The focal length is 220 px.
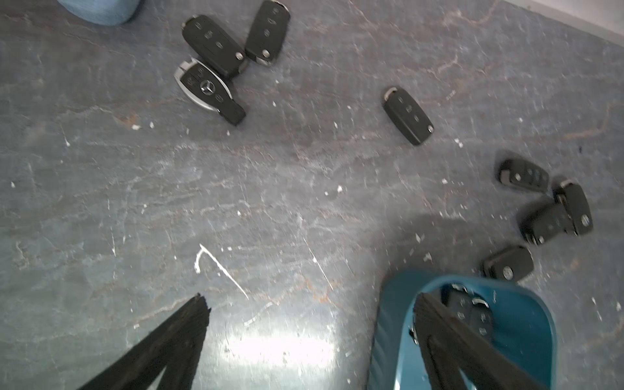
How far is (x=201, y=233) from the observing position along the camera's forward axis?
22.0 centimetres

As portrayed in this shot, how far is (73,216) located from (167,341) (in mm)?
219

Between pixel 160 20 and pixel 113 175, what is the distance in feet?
0.52

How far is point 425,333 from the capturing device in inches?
3.48

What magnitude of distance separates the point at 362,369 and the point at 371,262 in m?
0.11

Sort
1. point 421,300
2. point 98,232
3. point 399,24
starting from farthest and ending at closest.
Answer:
point 399,24
point 98,232
point 421,300

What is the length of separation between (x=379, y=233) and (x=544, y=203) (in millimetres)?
248

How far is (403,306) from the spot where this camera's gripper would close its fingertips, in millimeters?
132

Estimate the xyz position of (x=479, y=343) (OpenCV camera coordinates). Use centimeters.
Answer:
(5.1, 4.4, 6.6)

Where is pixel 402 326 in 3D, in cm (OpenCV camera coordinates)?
(7.5, 10.7, 17.9)

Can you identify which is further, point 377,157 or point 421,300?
point 377,157

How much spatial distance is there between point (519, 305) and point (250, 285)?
283mm

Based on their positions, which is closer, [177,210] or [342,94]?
[177,210]

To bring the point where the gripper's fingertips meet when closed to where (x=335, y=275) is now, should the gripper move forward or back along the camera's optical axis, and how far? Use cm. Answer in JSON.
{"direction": "forward", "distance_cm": 14.5}

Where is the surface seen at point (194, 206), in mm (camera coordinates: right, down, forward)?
(-118, 18, 221)

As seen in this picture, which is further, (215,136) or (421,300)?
(215,136)

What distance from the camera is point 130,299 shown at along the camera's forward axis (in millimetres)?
205

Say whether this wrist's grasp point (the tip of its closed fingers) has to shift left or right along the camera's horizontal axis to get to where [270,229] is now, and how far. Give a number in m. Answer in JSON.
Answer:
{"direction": "left", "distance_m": 0.044}

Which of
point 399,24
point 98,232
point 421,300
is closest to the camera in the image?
point 421,300

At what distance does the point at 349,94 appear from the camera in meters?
0.26

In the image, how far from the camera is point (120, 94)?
0.711ft

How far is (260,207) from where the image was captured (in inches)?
9.13

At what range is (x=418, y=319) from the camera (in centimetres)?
9.4

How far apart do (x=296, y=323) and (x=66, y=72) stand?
0.33 metres

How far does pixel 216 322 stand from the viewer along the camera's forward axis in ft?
0.71

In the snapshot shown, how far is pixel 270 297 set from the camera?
0.23 m

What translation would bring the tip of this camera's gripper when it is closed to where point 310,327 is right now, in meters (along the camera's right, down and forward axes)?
(-0.001, 0.089, 0.137)
